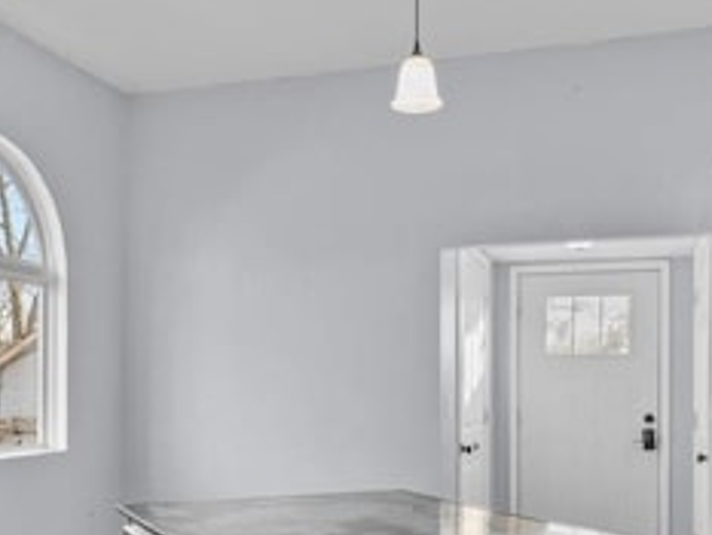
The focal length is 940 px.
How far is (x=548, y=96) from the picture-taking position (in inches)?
189

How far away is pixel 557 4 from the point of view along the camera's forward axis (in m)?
4.31

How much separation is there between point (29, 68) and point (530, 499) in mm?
3363

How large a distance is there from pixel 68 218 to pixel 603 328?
285cm

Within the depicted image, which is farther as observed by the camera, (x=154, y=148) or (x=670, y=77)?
(x=154, y=148)

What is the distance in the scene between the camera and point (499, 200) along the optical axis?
189 inches

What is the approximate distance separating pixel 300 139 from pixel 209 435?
1702 millimetres

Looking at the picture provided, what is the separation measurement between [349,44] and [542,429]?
222 centimetres

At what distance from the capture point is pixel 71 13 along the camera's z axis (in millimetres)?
4328

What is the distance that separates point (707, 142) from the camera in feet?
14.8

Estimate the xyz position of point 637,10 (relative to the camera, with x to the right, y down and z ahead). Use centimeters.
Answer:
(124, -111, 439)

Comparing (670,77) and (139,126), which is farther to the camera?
(139,126)

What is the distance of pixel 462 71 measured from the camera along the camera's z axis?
16.2 ft

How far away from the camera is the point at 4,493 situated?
13.7 ft

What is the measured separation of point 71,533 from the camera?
4648 mm

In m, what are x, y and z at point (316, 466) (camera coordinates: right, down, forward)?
(-0.22, 1.08, 4.95)

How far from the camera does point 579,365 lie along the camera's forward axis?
4976 millimetres

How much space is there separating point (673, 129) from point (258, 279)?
7.29 feet

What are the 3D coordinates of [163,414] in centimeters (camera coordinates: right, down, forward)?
(-110, 84, 522)

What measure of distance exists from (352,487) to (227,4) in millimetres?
2450
